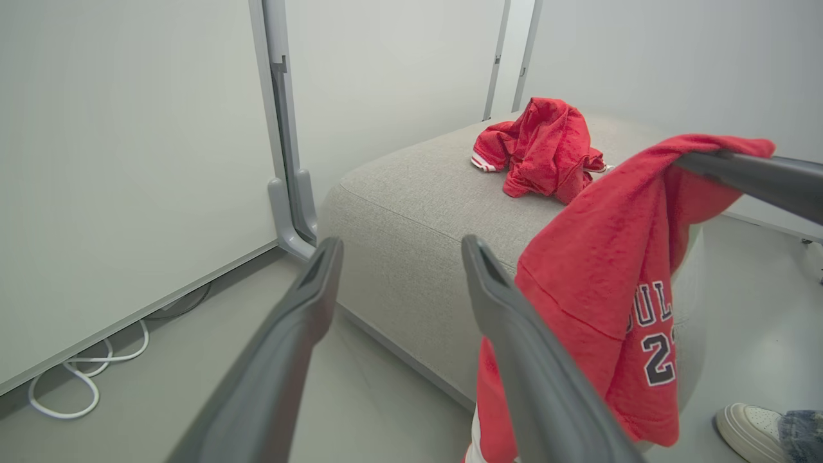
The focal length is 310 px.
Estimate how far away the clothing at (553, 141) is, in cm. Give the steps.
Actual size ~ 14.3 cm
Endpoints: (503, 188), (582, 115)
Apparent size = sqrt((582 - 503)**2 + (188 - 115)**2) = 108 px
Depth = focal length * actual size / apparent size = 310 * 14.3 / 108 = 41.0 cm
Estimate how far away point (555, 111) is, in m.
0.411
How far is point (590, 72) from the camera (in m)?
1.223
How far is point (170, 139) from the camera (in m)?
0.538
